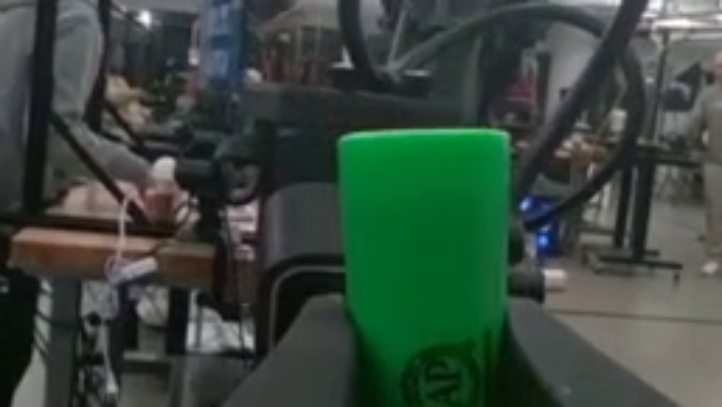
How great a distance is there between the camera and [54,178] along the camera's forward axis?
1599 mm

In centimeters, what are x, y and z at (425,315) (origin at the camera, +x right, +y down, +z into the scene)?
(0.6, 1.1, 9.3)

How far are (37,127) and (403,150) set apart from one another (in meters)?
1.572

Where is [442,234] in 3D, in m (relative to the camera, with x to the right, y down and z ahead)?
(0.008, 0.003, 0.094)

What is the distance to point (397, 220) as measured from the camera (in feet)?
0.310

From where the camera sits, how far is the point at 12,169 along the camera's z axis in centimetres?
166.5

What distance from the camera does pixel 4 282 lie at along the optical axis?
1.693 metres

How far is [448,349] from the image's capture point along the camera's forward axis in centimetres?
9.3

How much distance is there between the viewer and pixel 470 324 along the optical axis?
94 mm

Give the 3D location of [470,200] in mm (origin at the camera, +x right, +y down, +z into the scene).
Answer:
(11, 0, 95)

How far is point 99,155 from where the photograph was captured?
1542mm

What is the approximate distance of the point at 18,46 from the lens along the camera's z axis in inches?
66.12

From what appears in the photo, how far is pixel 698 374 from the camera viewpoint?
3.104 metres
